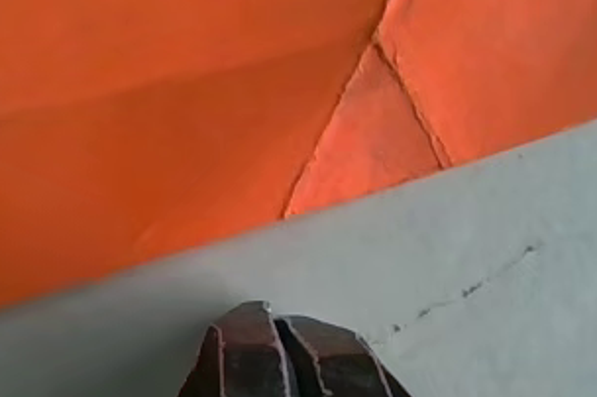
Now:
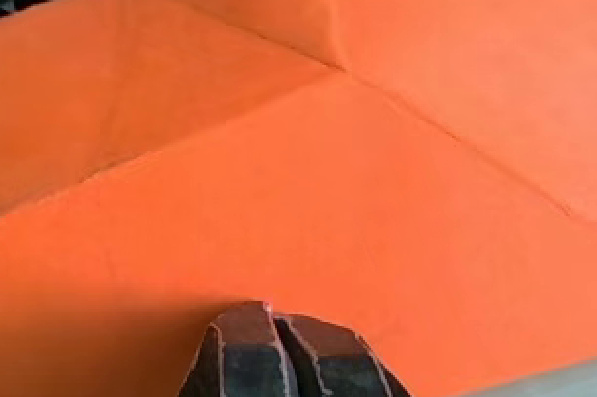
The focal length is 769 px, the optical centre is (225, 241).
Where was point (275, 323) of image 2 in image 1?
on the gripper
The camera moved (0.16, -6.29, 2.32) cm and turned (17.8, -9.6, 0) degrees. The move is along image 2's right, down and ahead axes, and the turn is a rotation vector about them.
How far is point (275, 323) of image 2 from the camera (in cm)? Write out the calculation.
In image 1: it moves with the camera, so can't triangulate
Depth by eye ≈ 9.8 cm
